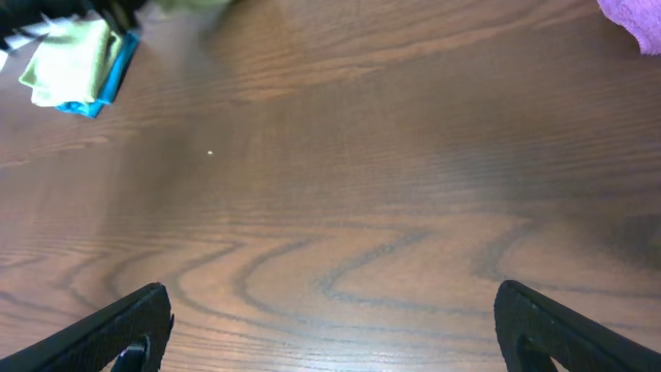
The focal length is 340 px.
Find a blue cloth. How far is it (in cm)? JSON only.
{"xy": [88, 110], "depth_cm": 55.7}
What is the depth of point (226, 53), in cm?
48.0
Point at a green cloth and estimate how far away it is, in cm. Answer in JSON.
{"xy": [69, 65], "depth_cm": 52.3}
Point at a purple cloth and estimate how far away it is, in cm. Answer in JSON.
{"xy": [646, 24], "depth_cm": 25.5}
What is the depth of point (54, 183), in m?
0.56
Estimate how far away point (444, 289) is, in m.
0.27
